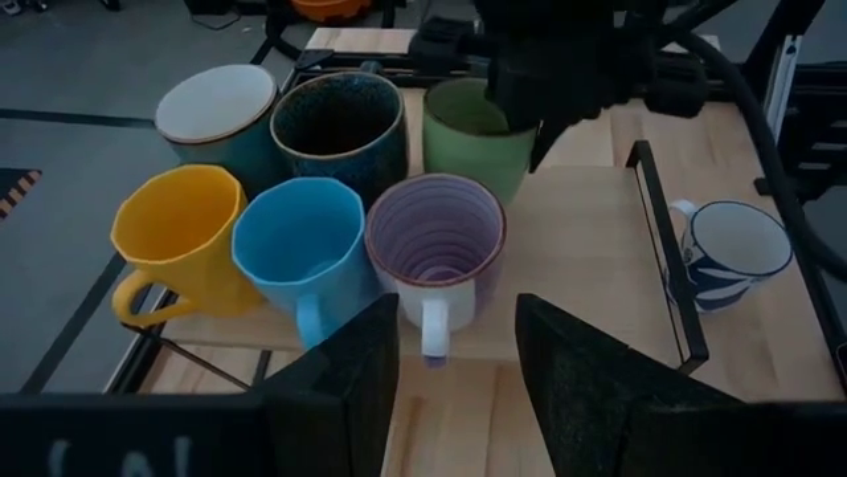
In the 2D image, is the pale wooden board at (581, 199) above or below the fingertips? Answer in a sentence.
The pale wooden board at (581, 199) appears above the fingertips in the 2D image.
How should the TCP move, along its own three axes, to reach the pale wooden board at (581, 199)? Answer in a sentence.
In the end effector's frame, the offset from the fingertips to the pale wooden board at (581, 199) is 5.1 inches right, 1.6 inches down and 11.2 inches forward.
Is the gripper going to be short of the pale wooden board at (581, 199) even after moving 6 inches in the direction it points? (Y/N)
Y
